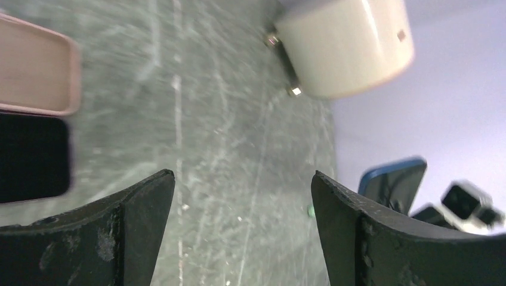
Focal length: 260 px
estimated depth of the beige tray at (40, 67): 223 mm
